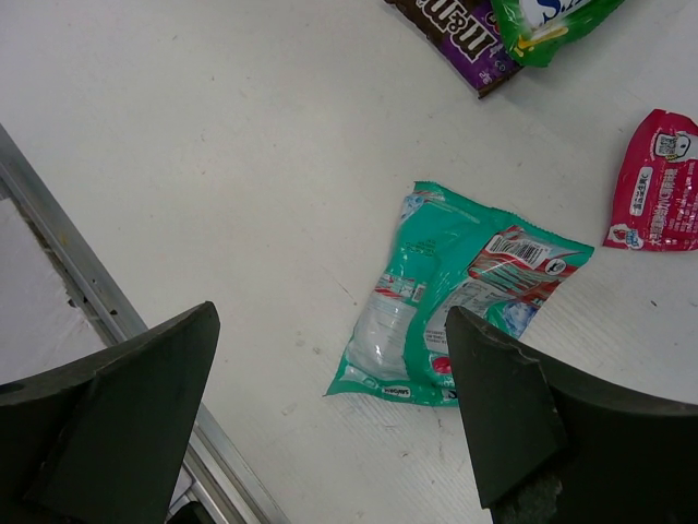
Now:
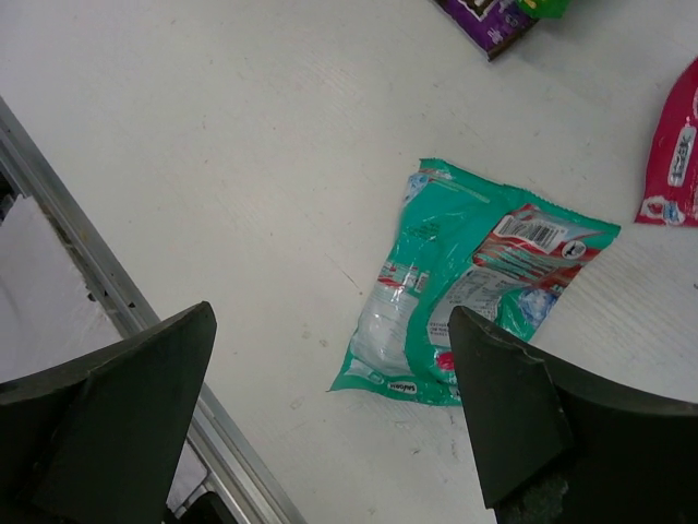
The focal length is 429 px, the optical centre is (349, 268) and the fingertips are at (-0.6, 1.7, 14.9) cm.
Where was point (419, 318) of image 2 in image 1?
[417, 325]
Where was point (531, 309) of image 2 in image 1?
[514, 320]
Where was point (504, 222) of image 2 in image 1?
[494, 240]
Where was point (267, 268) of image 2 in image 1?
[263, 277]
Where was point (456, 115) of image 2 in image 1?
[448, 144]
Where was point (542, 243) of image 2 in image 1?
[529, 260]
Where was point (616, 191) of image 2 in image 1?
[588, 218]
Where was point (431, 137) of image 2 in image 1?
[425, 162]
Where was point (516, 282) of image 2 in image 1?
[503, 294]
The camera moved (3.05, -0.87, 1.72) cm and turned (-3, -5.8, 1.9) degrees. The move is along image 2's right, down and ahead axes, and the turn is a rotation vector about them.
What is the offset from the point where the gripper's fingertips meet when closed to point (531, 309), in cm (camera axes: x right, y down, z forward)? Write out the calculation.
Same point in image 1: (514, 320)
Lens distortion: small
Without the rotation = (514, 320) rotated by (3, 5.8, -1.9) degrees = (566, 293)
Parallax in x = 566 - 531 = 35 px
Pixels from centre = 566 - 349 = 217 px
Depth = (focal length * move right - pixels from centre * move ahead) / parallax = (429 * 3.05 - 217 * 1.72) / 35 = (1308.45 - 373.24) / 35 = 935.21 / 35 = 26.7 cm
Right of the camera = (x - centre x) * depth / focal length = (531 - 349) * 26.7 / 429 = 11.3 cm
Down from the camera = (y - centre y) * depth / focal length = (309 - 268) * 26.7 / 429 = 2.6 cm
From the fingertips = (right, down, depth) - fingertips = (11.3, 2.6, 26.7) - (-0.6, 1.7, 14.9) = (11.9, 0.9, 11.8) cm
Is that point where the fingertips would close? no
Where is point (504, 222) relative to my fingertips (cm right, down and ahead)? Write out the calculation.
Same point in image 1: (494, 240)
Lens distortion: small
Without the rotation = (494, 240) rotated by (3, 5.8, -1.9) degrees = (544, 210)
Parallax in x = 544 - 504 = 40 px
Pixels from centre = 544 - 349 = 195 px
Depth = (focal length * move right - pixels from centre * move ahead) / parallax = (429 * 3.05 - 195 * 1.72) / 40 = (1308.45 - 335.4) / 40 = 973.05 / 40 = 24.3 cm
Right of the camera = (x - centre x) * depth / focal length = (504 - 349) * 24.3 / 429 = 8.8 cm
Down from the camera = (y - centre y) * depth / focal length = (222 - 268) * 24.3 / 429 = -2.6 cm
From the fingertips = (right, down, depth) - fingertips = (8.8, -2.6, 24.3) - (-0.6, 1.7, 14.9) = (9.4, -4.3, 9.4) cm
Is that point where the fingertips would close? no
